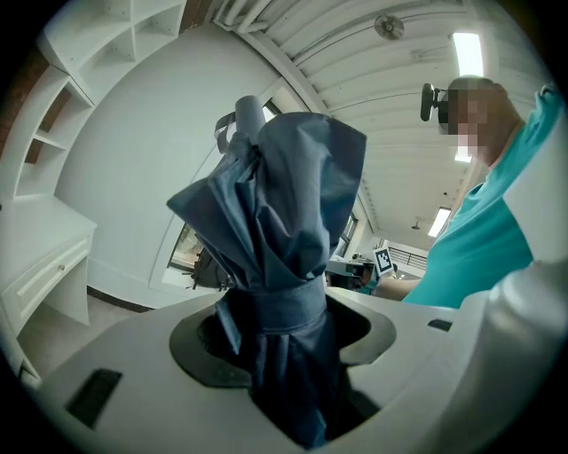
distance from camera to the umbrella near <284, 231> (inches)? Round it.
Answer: The depth is 3 inches.
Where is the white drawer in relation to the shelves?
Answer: Below the shelves
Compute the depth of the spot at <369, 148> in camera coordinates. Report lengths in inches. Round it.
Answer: The camera is 67 inches from the spot at <369, 148>.
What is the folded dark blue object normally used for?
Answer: It is normally used to keep a person dry in the rain.
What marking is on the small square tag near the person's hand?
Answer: It has a black-and-white, blocky marker pattern.
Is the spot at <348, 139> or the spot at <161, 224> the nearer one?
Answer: Should be the spot at <348, 139>.
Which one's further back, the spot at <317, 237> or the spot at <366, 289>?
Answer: The spot at <366, 289> sits farther back.
